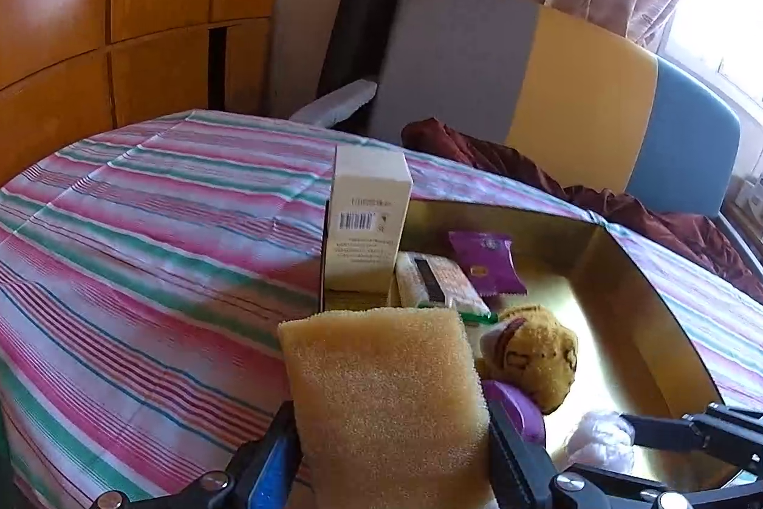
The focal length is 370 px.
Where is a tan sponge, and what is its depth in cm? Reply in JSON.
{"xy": [387, 419], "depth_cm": 10.0}
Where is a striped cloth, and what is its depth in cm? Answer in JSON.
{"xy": [144, 249], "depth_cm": 28.6}
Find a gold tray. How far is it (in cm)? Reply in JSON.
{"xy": [611, 273], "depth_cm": 32.0}
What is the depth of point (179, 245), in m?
0.30
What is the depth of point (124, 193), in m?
0.35
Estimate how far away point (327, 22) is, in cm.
100.3
